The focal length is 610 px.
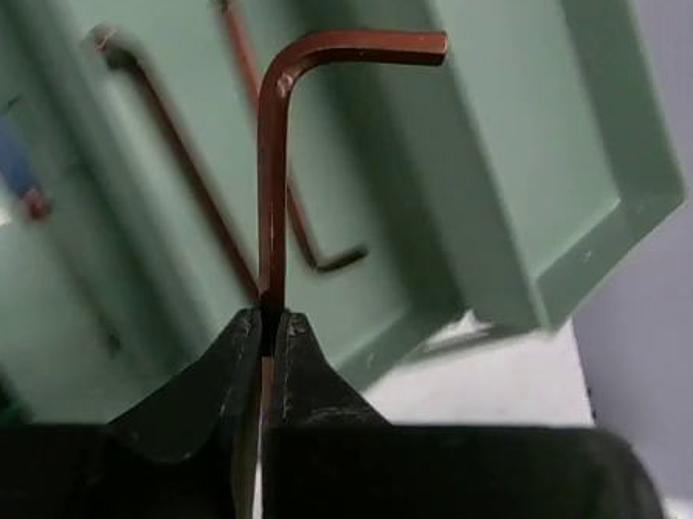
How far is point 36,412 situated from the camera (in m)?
0.355

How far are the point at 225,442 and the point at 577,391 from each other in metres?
0.707

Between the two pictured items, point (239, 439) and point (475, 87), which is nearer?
point (239, 439)

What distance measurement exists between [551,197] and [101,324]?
29.1 cm

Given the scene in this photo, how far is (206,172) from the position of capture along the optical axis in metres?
0.297

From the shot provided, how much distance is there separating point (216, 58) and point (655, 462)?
0.726m

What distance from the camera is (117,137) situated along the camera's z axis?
0.269 meters

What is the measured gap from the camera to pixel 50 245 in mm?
365

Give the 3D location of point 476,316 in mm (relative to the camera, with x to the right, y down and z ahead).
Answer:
(70, 31, 336)

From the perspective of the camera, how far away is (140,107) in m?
0.277

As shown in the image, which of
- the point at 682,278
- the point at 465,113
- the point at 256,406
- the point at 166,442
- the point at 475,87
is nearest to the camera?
the point at 166,442

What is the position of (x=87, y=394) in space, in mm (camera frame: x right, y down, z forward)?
(-165, 86, 375)

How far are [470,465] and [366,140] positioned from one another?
327mm

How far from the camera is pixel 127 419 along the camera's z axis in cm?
8.1

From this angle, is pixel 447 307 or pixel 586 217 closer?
pixel 447 307

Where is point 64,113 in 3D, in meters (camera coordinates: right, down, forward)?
(-0.180, -0.093, 0.372)

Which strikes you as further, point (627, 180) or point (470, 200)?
point (627, 180)

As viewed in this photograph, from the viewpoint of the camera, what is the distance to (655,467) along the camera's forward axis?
768 millimetres

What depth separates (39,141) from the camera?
0.363 meters

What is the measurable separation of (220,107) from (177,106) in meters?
0.024

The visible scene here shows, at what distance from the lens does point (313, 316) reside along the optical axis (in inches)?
13.19

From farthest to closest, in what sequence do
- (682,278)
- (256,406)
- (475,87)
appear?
(682,278), (475,87), (256,406)
